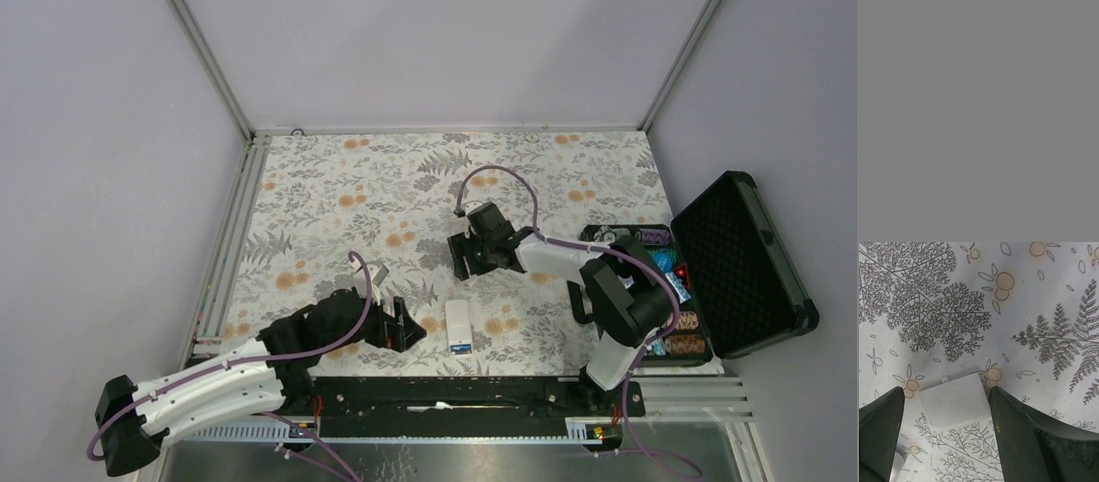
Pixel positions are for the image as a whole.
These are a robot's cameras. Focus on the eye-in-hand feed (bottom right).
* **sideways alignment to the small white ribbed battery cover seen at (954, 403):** right: 6 mm
